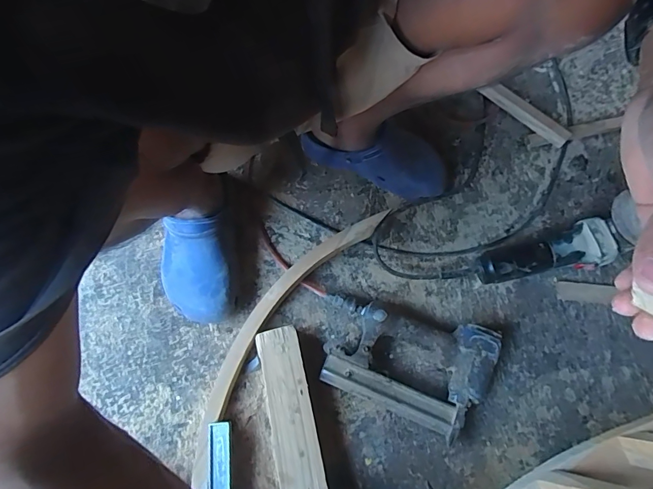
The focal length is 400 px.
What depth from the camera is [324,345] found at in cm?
59.4

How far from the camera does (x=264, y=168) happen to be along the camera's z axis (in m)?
0.730

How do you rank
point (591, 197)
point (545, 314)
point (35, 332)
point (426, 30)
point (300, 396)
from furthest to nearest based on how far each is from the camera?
1. point (591, 197)
2. point (545, 314)
3. point (300, 396)
4. point (426, 30)
5. point (35, 332)

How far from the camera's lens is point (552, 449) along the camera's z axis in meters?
0.571

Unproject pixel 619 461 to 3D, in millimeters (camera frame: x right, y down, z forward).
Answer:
(290, 214, 400)

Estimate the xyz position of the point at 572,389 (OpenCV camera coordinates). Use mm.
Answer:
(367, 217, 606)

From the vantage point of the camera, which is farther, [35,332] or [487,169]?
[487,169]

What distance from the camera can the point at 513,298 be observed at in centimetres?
65.2

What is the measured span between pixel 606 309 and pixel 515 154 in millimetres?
307

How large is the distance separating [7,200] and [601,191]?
85.3cm

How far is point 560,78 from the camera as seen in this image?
0.816 m

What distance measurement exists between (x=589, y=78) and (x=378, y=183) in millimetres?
524

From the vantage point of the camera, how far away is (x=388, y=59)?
0.407m

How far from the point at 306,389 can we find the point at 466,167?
1.567ft

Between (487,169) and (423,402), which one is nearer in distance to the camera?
(423,402)

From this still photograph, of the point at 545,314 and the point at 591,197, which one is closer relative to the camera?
the point at 545,314

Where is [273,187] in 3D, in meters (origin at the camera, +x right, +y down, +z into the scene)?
(-0.091, -0.099, 0.699)

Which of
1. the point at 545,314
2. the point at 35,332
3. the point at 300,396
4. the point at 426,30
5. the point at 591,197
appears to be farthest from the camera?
the point at 591,197

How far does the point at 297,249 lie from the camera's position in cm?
66.4

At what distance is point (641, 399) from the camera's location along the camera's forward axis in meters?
0.605

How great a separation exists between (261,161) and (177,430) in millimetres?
444

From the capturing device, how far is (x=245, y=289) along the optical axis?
2.061 feet

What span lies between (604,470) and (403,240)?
0.392m
